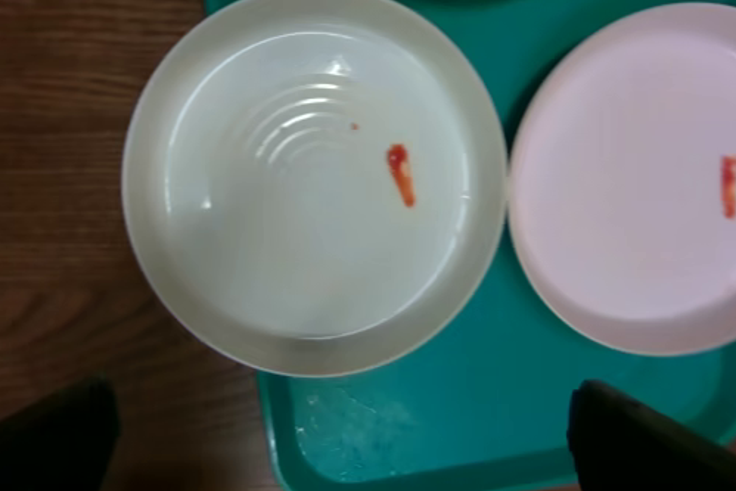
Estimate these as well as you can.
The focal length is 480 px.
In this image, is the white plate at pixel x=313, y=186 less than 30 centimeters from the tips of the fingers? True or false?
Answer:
True.
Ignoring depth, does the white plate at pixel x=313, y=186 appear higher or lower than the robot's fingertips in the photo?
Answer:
Higher.
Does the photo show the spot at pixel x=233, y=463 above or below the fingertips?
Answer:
Below.
